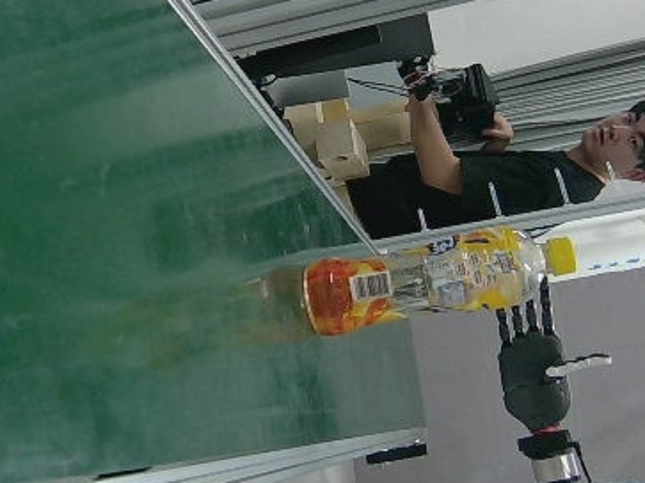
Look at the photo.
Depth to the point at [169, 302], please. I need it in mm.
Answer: Roughly 365 millimetres.
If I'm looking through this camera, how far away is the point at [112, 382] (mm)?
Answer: About 298 millimetres.
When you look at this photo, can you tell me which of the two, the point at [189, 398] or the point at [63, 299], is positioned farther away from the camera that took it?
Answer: My answer is the point at [189, 398].
